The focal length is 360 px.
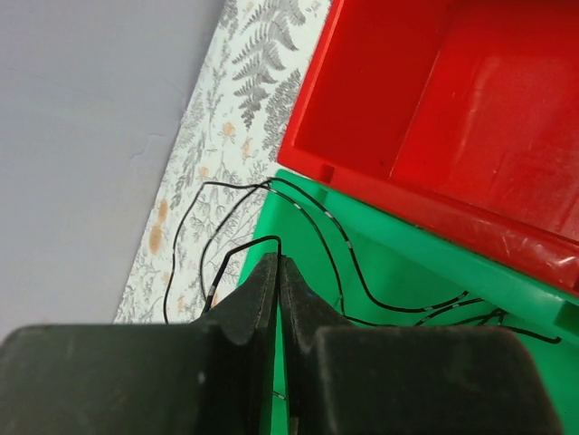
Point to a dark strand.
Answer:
(338, 227)

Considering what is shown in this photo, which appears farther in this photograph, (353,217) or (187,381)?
(353,217)

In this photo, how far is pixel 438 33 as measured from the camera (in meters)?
0.185

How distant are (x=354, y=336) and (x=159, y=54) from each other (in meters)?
0.432

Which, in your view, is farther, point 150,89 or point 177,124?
point 177,124

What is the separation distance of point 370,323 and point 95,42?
0.369 meters

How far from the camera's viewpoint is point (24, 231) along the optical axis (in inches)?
16.26

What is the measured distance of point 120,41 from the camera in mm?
364

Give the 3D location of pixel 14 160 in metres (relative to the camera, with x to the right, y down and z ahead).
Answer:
(-0.282, -0.063, 0.370)

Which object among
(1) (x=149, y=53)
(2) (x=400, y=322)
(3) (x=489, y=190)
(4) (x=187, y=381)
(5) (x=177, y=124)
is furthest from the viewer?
(5) (x=177, y=124)

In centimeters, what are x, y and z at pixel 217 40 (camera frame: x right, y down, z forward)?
(-7.2, -20.2, 39.4)

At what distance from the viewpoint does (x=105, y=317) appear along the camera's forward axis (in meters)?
0.548

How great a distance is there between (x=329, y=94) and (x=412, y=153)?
0.063 m

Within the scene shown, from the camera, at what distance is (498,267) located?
9.4 centimetres

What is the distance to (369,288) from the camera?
0.674 ft

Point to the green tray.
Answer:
[407, 263]

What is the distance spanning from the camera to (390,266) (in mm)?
199

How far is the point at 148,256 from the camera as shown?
0.475m

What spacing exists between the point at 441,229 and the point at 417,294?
91mm
